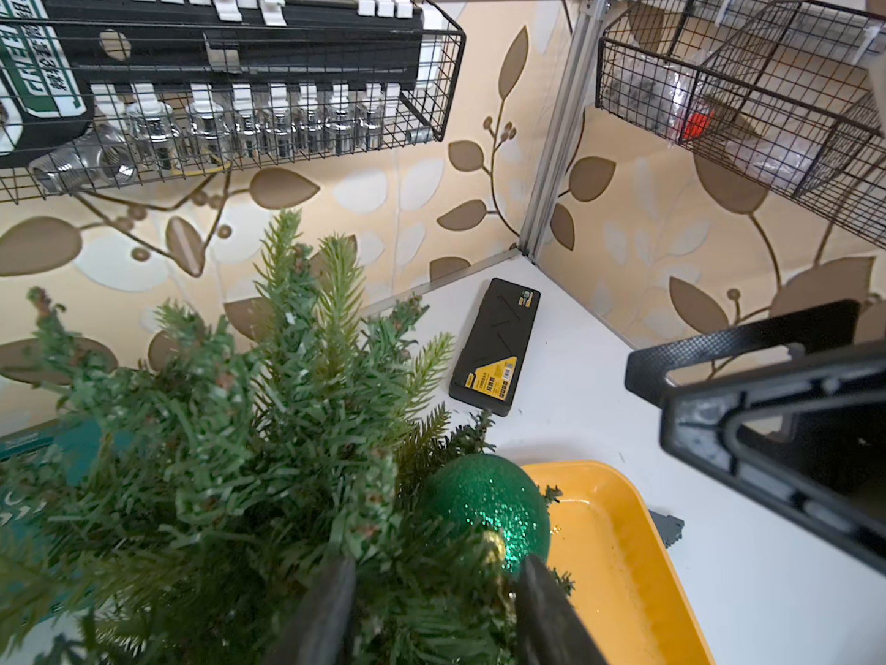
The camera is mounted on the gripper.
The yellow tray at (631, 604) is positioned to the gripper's right.
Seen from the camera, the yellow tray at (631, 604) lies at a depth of 42.5 centimeters.
